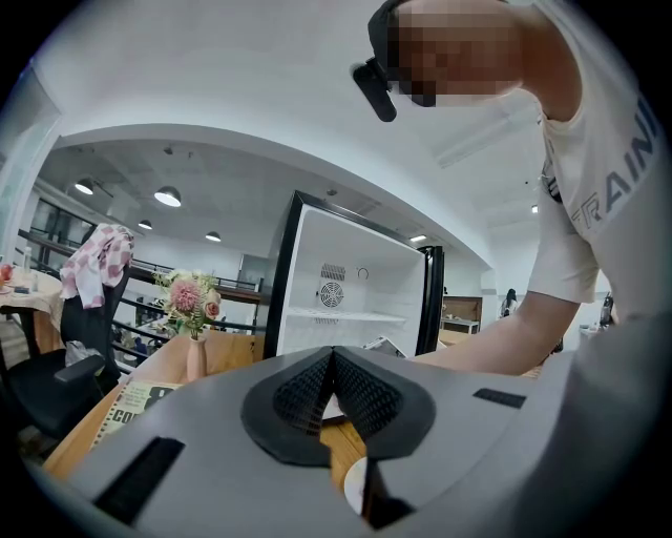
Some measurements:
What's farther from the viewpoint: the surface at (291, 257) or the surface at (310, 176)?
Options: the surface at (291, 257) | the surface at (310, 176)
the surface at (310, 176)
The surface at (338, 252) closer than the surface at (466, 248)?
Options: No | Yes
Yes
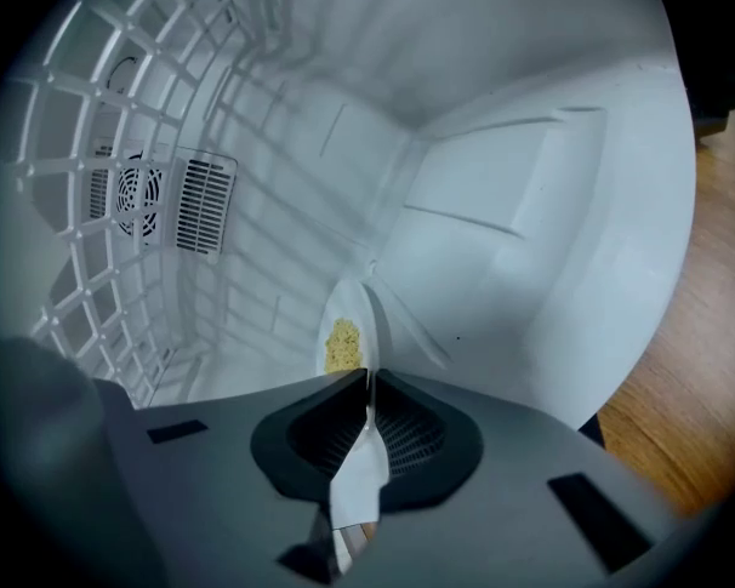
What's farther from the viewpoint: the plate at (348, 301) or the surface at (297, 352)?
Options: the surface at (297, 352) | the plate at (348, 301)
the surface at (297, 352)
